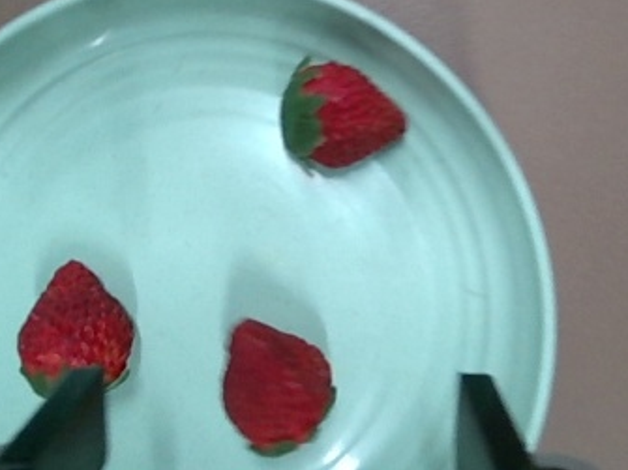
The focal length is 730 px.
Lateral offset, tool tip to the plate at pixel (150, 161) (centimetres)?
4.4 cm to the left
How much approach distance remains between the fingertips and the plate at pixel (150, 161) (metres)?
0.065 m
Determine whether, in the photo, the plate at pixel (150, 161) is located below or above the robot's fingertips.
above
